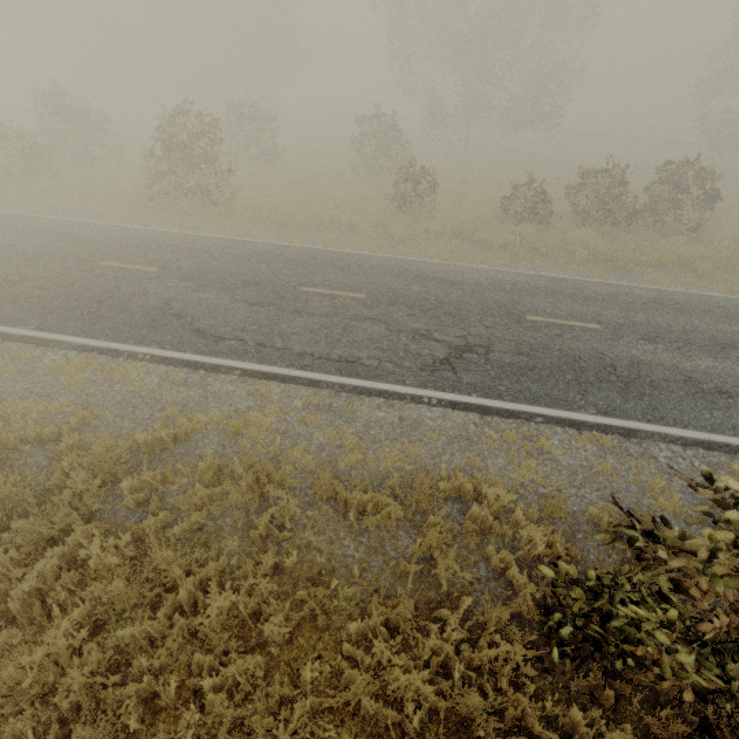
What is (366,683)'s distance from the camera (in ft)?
14.7

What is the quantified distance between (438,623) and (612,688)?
1892 millimetres

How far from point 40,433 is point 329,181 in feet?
65.1

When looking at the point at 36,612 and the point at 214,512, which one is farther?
the point at 214,512

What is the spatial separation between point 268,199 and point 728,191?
28.1 m

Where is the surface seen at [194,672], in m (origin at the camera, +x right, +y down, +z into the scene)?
(-1.85, 3.20, 4.48)

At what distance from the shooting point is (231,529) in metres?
5.85

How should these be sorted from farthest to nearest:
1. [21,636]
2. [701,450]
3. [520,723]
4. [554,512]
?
[701,450], [554,512], [21,636], [520,723]

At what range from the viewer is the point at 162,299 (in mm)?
10716

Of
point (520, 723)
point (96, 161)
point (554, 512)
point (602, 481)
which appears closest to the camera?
point (520, 723)

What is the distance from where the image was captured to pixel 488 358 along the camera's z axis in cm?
940

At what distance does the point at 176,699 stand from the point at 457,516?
13.0ft

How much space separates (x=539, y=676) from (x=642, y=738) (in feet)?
3.37

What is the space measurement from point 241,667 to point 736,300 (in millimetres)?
15631

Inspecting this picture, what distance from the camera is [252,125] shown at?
24.1 meters

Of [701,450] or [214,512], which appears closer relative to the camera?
[214,512]

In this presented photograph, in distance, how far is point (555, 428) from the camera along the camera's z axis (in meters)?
7.92

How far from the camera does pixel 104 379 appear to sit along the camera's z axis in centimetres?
826

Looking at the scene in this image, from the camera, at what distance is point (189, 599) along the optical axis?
5084 millimetres

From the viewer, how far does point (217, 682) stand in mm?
4344

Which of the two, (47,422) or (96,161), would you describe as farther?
(96,161)

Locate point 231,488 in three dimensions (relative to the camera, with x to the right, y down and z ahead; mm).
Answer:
(-2014, 1741, 6277)
